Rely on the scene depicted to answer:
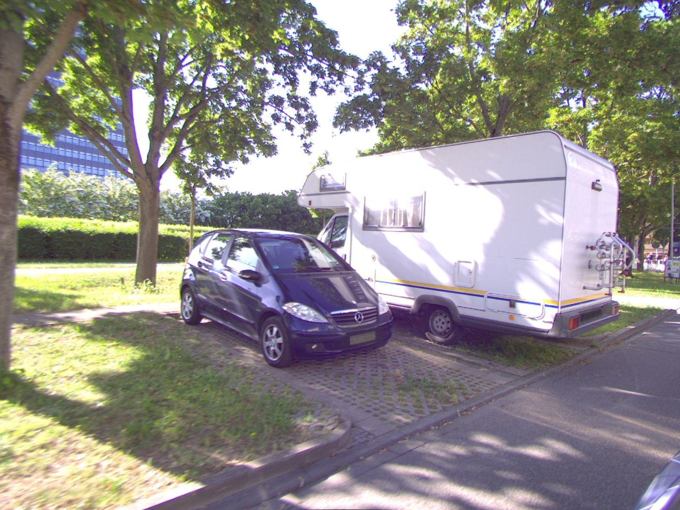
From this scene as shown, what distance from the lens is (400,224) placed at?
6.93 metres

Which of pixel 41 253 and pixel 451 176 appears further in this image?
pixel 41 253

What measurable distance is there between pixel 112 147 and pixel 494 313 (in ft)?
34.6

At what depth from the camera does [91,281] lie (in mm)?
12067

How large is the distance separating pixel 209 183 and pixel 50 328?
597 inches

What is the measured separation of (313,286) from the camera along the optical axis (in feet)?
17.2

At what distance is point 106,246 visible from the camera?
19859mm

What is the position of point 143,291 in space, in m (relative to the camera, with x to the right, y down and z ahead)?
(-4.77, 0.85, 10.33)

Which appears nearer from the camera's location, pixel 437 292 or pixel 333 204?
pixel 437 292

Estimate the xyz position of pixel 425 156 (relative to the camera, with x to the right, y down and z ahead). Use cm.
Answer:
(134, -148, 654)

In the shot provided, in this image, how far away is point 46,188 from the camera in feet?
110

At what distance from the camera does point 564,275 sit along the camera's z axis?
5.09 m

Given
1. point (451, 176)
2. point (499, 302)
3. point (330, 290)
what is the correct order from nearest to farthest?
point (330, 290), point (499, 302), point (451, 176)

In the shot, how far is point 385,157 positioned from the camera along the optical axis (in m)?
7.14

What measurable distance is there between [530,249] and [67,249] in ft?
64.5

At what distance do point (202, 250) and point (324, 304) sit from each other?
9.54ft

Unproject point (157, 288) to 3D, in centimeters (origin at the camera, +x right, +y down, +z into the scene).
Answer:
(-464, 82, 1082)

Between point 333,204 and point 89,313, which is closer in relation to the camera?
point 89,313

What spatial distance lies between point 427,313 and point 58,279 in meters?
10.2

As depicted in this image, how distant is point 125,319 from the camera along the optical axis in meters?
6.60

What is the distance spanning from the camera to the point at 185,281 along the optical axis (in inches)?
277

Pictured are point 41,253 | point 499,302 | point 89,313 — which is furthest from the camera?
point 41,253

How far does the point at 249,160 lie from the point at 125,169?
7132 millimetres
